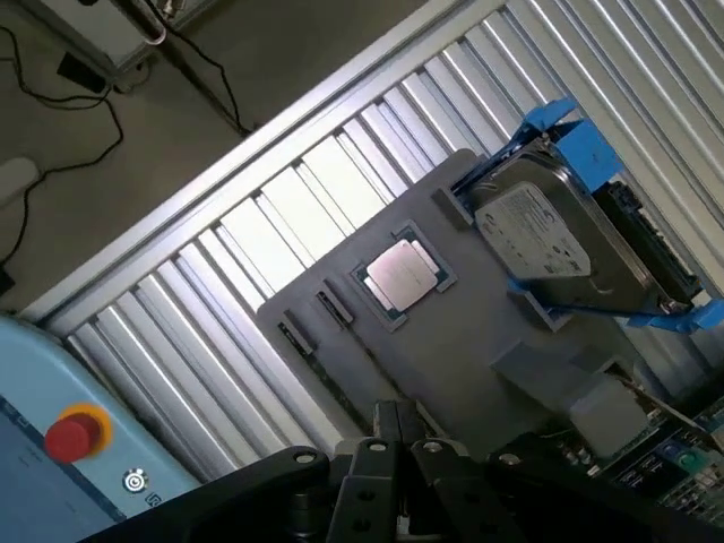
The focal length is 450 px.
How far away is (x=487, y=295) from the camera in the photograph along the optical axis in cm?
33.8

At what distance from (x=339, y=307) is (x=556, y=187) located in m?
0.17

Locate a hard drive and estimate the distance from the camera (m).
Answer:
[541,240], 0.251 m

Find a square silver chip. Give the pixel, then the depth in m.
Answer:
[398, 275], 0.324 m

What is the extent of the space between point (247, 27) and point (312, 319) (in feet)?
3.65

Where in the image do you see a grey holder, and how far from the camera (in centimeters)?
(474, 327), 33.8 centimeters

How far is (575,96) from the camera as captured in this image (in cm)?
34.8

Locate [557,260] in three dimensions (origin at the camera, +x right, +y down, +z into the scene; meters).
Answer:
(0.110, -0.009, 0.249)

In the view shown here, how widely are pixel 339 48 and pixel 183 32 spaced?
16.49 inches

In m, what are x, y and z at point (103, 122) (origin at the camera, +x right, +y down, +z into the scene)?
(-0.692, -0.414, 1.184)

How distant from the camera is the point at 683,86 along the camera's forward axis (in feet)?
1.15

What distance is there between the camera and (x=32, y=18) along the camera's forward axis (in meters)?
0.94

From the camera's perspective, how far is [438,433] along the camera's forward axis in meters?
0.31

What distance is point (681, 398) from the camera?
341mm

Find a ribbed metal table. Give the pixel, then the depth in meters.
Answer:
(260, 238), 0.345 meters

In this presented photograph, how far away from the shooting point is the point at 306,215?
1.130 feet

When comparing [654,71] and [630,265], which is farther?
[654,71]

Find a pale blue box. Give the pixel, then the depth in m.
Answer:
(44, 385), 0.300 m

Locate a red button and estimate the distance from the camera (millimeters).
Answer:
[69, 438], 283 millimeters

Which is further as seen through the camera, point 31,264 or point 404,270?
point 31,264

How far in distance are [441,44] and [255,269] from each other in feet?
0.75

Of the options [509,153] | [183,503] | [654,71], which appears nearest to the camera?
[183,503]

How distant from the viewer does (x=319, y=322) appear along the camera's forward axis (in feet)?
1.11
